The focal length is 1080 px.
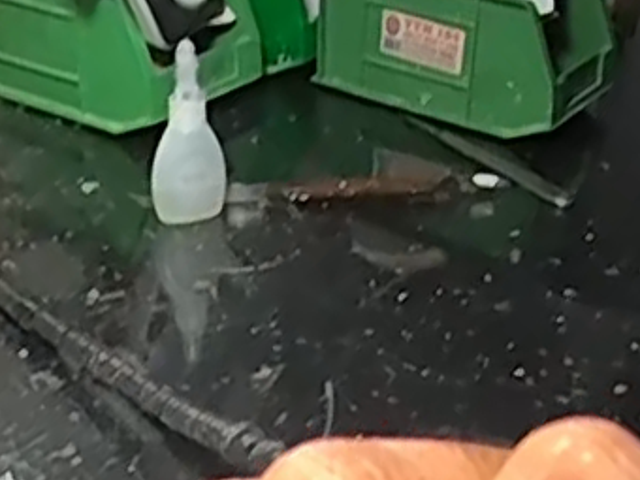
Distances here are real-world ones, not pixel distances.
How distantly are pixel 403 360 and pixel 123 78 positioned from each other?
10.12 inches

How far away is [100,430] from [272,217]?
0.178m

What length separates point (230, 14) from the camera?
0.651 m

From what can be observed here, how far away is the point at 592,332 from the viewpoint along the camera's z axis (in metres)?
0.459

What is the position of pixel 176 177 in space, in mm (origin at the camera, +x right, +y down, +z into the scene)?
(-69, -30, 524)

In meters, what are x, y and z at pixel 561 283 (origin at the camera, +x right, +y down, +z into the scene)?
(0.111, 0.020, 0.494)

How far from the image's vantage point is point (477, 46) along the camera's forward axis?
0.630 m

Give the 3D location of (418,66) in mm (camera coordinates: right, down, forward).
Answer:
(61, -107, 660)

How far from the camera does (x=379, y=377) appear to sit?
427 millimetres

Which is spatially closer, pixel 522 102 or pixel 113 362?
pixel 113 362

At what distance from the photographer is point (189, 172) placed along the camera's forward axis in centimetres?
52.6

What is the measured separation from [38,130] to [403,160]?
0.734 feet

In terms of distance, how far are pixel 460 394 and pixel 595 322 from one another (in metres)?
0.082

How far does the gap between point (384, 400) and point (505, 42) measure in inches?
11.12

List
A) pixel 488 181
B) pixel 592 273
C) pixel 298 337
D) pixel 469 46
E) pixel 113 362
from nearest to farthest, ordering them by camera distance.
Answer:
pixel 113 362 < pixel 298 337 < pixel 592 273 < pixel 488 181 < pixel 469 46

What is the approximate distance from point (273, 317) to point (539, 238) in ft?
0.482

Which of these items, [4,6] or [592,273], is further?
[4,6]

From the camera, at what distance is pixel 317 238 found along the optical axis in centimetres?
52.5

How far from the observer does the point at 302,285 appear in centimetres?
48.4

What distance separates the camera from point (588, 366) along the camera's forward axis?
439 millimetres

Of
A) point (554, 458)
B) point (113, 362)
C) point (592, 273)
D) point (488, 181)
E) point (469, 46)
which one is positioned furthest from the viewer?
point (469, 46)

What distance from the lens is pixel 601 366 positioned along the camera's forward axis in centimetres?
44.1

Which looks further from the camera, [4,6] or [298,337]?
[4,6]
